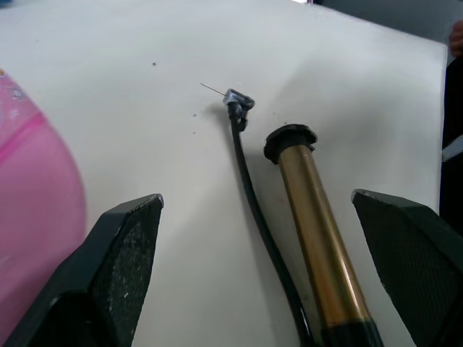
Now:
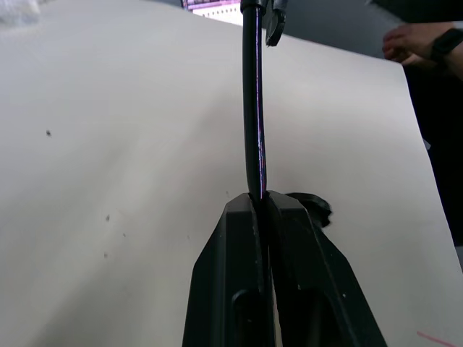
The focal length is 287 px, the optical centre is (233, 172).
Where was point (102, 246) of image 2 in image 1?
[188, 128]
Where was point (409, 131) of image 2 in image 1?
[434, 92]
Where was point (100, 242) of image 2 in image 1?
[186, 125]
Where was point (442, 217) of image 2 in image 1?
[440, 150]
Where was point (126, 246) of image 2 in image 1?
[203, 130]
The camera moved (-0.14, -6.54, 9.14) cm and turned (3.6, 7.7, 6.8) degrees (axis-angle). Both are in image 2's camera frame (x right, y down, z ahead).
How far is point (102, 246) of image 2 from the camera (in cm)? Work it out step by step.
Same point in image 1: (188, 128)
Lens distortion: small
With the camera's turn undone = (188, 128) rotated by (-3.6, -7.7, -6.8) degrees = (144, 153)
Shift in y = 153 - 246 = -93 px
Pixels from centre = 153 - 172 = -19 px
Depth = (focal length * move down - pixels from centre * move ahead) / shift = (287 * (-6.54) - (-19) * 9.14) / (-93) = (-1876.98 - (-173.66)) / (-93) = -1703.32 / (-93) = 18.3 cm
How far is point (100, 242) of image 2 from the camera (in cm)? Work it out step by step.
Same point in image 1: (186, 125)
Lens distortion: small
With the camera's turn undone = (186, 125) rotated by (-3.6, -7.7, -6.8) degrees = (141, 150)
Shift in y = 150 - 242 = -92 px
Pixels from centre = 150 - 172 = -22 px
Depth = (focal length * move down - pixels from centre * move ahead) / shift = (287 * (-6.54) - (-22) * 9.14) / (-92) = (-1876.98 - (-201.08)) / (-92) = -1675.9 / (-92) = 18.2 cm
